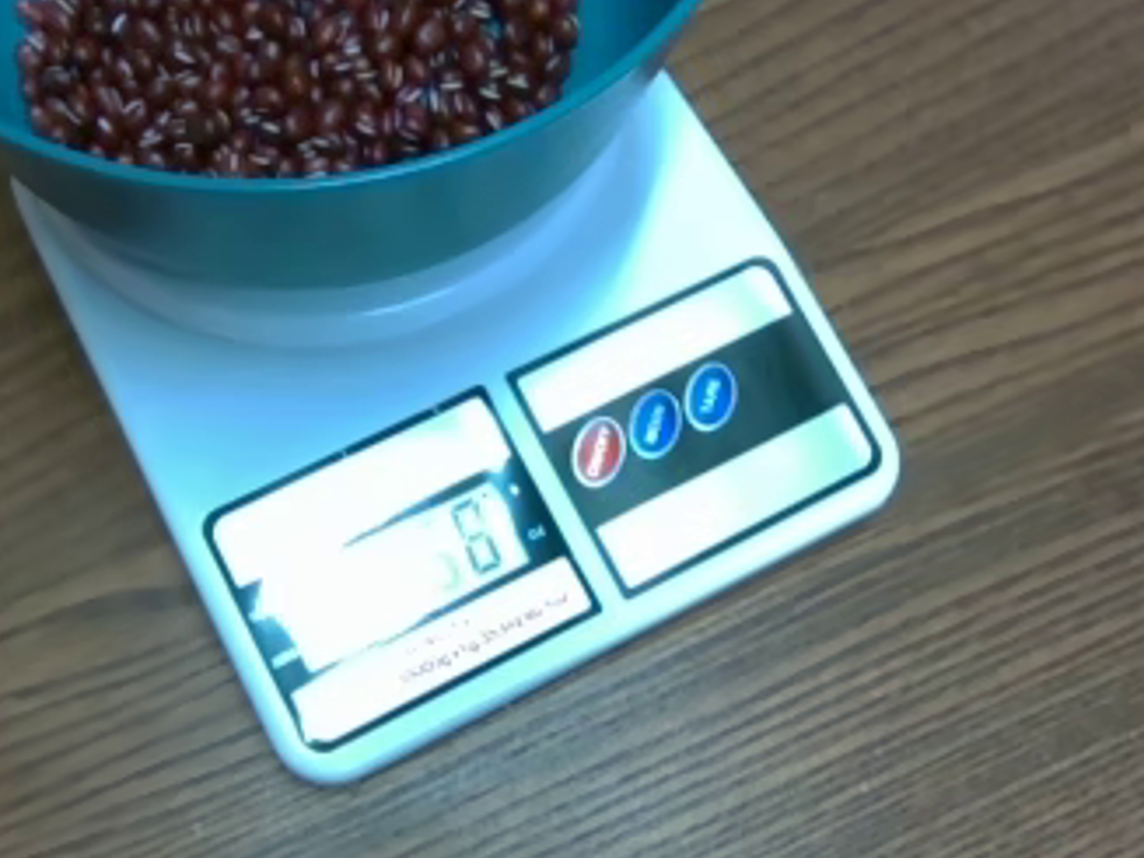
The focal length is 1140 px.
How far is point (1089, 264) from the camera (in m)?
0.285
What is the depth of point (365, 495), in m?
0.243
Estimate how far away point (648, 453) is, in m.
0.249
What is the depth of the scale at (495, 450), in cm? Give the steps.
Physical size ≈ 15.2 cm
Edges: (156, 499), (754, 200)
Apparent size = √((754 - 156)² + (499 - 200)²) = 669 px
Depth = focal length × physical size / apparent size = 1140 × 15.2 / 669 = 25.9 cm
